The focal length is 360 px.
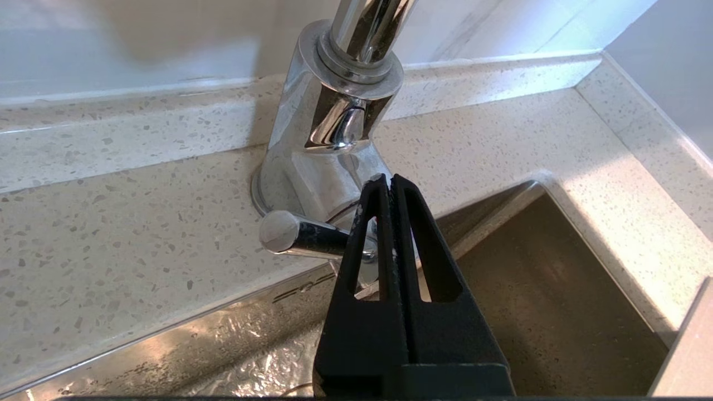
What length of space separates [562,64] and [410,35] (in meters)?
0.265

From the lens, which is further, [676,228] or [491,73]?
[676,228]

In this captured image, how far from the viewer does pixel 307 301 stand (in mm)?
320

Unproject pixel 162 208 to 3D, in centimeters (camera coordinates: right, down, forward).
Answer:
(-12.2, 0.3, 23.0)

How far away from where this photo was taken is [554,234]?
0.374 meters

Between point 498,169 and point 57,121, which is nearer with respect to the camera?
point 57,121

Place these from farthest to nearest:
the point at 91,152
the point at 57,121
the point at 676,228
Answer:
the point at 676,228 > the point at 91,152 > the point at 57,121

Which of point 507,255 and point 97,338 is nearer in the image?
point 97,338

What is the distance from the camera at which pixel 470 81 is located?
1.157 ft

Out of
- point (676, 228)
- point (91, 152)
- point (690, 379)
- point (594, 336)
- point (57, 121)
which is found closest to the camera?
point (57, 121)

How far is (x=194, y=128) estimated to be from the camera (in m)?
0.230

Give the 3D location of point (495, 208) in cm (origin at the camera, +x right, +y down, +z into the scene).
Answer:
(15.2, 0.5, 39.4)

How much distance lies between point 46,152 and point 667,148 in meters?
0.648

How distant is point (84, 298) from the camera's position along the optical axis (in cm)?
19.3

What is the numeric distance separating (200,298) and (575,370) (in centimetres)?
38.7

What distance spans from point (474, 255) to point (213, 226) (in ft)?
1.052

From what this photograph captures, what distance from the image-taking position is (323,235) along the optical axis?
5.35 inches

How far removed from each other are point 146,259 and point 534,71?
0.424m

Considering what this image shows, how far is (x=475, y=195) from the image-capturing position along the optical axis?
33.9cm

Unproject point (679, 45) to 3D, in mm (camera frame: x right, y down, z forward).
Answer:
(410, -201, 457)

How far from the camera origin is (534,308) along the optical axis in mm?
403

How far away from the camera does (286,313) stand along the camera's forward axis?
1.040 ft

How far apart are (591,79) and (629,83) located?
0.047 metres
